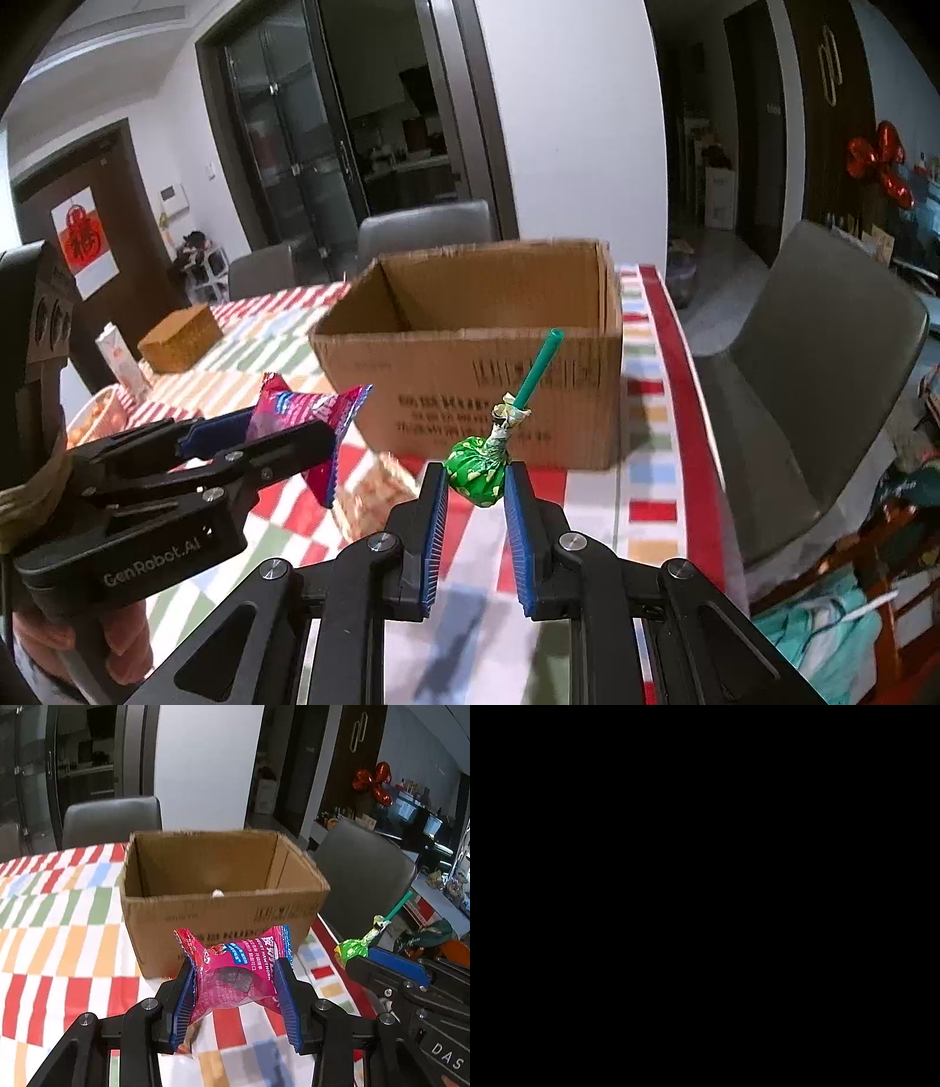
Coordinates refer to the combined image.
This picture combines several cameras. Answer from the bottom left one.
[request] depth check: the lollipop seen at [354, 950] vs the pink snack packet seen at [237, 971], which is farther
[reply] The lollipop
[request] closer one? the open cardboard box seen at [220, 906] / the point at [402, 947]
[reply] The open cardboard box seen at [220, 906]
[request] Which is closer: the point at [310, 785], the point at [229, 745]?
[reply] The point at [229, 745]
